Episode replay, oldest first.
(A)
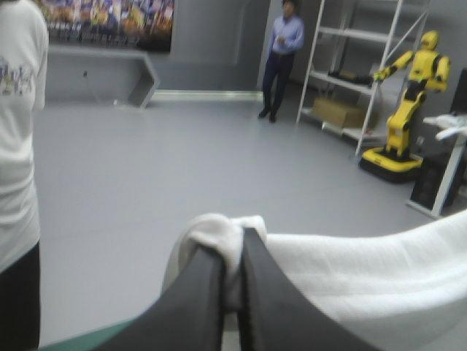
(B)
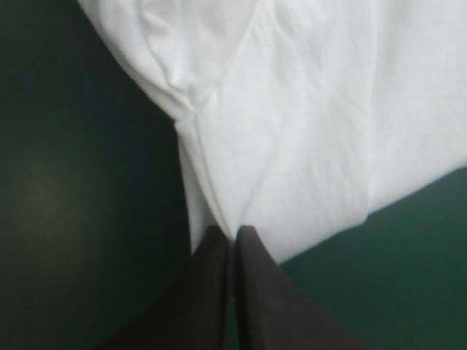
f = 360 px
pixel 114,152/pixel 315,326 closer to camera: Pixel 315,326.
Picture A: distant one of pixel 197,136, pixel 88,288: Pixel 197,136.
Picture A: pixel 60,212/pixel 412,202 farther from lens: Pixel 412,202.
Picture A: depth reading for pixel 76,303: 6 feet.
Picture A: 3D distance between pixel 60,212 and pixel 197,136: 7 feet.
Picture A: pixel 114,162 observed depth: 11 feet.
